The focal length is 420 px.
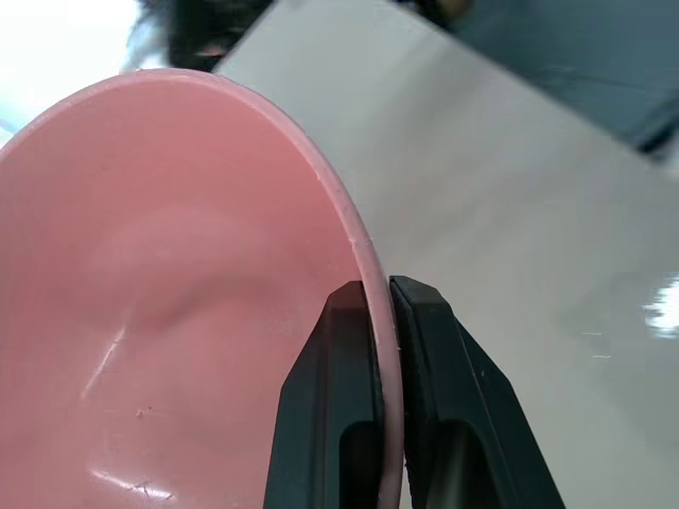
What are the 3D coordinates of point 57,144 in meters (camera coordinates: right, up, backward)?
(-0.082, 0.032, -0.120)

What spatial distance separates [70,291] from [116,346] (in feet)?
0.083

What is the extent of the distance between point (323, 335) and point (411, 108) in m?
0.282

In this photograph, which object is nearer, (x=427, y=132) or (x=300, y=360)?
(x=300, y=360)

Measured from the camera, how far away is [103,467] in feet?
0.439

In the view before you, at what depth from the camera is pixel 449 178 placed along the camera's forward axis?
0.266 metres

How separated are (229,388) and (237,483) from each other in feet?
0.089

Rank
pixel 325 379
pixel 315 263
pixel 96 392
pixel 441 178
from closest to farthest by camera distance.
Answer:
pixel 325 379 < pixel 315 263 < pixel 96 392 < pixel 441 178

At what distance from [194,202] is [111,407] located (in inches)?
3.02

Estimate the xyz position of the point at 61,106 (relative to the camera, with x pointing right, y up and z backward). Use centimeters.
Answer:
(-7.6, 4.1, -11.3)

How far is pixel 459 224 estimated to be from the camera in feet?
0.808

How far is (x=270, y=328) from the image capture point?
0.398 feet

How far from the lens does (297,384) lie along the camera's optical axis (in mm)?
64

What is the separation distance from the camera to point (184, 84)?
0.095m

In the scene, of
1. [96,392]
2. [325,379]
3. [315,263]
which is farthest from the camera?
[96,392]

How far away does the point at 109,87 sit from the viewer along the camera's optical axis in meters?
0.105

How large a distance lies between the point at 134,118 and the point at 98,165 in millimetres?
25

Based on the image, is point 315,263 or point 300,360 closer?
point 300,360

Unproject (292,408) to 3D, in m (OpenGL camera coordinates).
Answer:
(-0.007, -0.023, -0.061)

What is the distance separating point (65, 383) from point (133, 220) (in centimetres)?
6.4

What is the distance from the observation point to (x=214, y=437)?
12.6 cm

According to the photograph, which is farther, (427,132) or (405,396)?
(427,132)

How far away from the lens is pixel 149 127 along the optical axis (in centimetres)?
11.1
